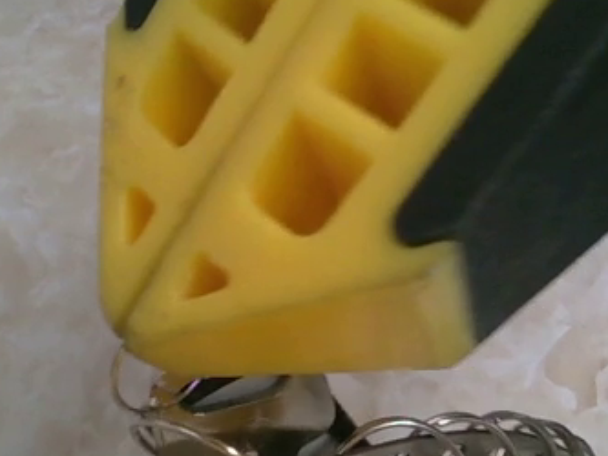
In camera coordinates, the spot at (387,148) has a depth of 65 millimetres.
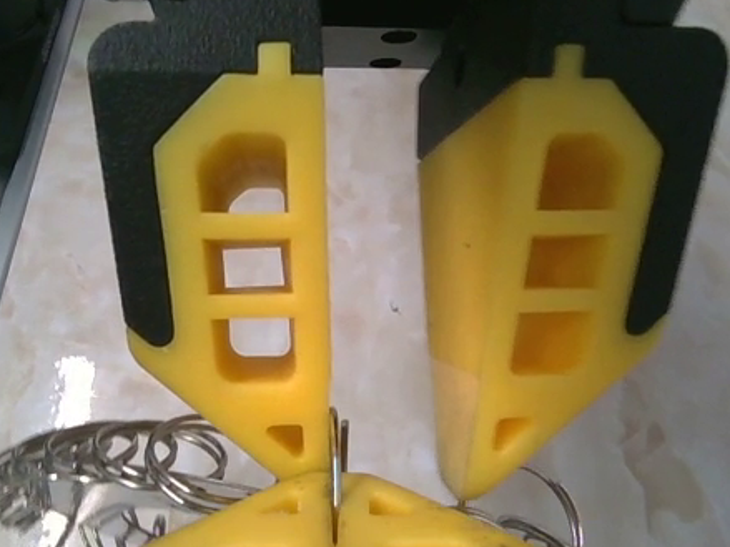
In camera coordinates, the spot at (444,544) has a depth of 72 millimetres.
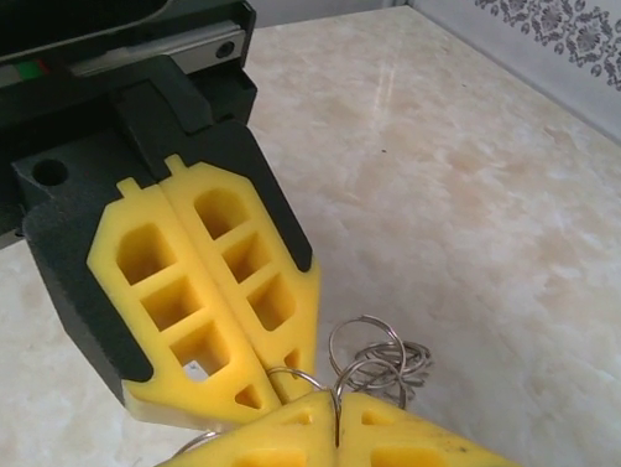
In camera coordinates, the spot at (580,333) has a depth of 363 millimetres.
